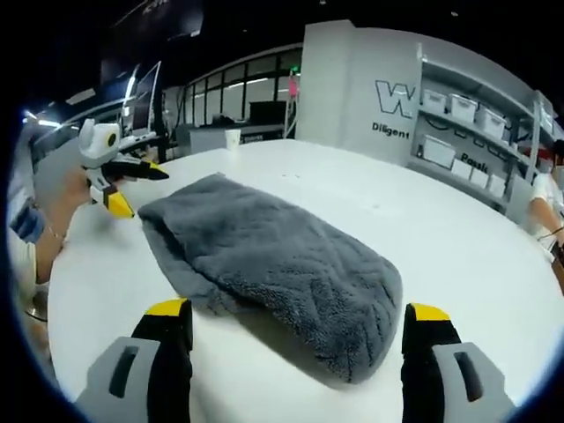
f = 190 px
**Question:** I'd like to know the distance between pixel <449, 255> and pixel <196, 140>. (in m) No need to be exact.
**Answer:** 2.92 m

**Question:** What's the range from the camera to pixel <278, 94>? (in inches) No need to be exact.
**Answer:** 123 in

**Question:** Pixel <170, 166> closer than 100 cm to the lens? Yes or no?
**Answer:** yes

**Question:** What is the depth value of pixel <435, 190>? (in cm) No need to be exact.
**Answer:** 52 cm

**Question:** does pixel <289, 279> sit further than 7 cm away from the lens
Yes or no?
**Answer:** yes

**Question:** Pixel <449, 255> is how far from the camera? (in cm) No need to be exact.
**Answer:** 23 cm

